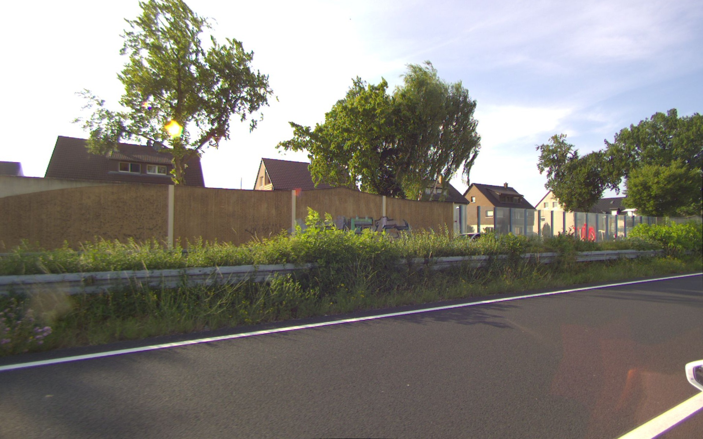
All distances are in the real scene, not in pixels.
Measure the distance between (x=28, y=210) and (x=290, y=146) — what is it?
19.3 m

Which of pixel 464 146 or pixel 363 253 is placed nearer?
pixel 363 253

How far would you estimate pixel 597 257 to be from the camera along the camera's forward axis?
12504mm

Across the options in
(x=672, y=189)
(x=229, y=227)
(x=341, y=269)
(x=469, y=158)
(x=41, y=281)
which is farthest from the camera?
(x=672, y=189)

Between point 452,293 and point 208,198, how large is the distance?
13812 mm

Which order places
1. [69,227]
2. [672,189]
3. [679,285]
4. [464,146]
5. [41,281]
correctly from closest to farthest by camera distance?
[41,281] → [679,285] → [69,227] → [464,146] → [672,189]

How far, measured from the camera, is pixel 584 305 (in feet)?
22.1

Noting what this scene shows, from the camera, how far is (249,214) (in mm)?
18614

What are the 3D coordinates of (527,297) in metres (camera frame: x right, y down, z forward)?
(3.56, 1.49, 7.43)

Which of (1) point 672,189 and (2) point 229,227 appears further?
(1) point 672,189

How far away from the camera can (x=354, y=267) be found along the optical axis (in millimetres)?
7276

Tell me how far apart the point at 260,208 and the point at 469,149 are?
68.0ft

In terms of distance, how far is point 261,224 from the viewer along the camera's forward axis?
745 inches

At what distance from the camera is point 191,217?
17.2 meters

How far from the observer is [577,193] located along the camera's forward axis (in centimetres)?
4356

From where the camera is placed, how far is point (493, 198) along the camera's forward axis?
61463mm

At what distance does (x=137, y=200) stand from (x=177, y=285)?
1259 centimetres

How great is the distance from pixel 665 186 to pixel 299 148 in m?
51.0

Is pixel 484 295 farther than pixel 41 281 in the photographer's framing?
Yes

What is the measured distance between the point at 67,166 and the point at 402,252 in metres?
36.0

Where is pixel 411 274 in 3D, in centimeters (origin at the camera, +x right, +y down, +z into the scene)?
(128, 111, 800)

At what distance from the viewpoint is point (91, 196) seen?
50.1ft

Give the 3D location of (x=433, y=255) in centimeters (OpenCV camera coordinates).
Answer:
(182, 74, 825)
